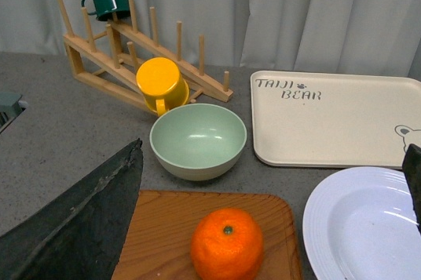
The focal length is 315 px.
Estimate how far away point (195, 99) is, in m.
0.615
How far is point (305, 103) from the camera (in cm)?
62.9
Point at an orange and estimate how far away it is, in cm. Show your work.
Location: (226, 244)
Edge pixels: (191, 243), (263, 243)
Size in pixels = 263 − 191 = 72 px
Actual size ≈ 7.1 cm
Distance from the camera = focal length × actual size ÷ size in pixels = 315 × 7.1 ÷ 72 = 31.1 cm
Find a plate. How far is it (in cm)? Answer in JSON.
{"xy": [366, 233], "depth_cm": 39.2}
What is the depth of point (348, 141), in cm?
54.1
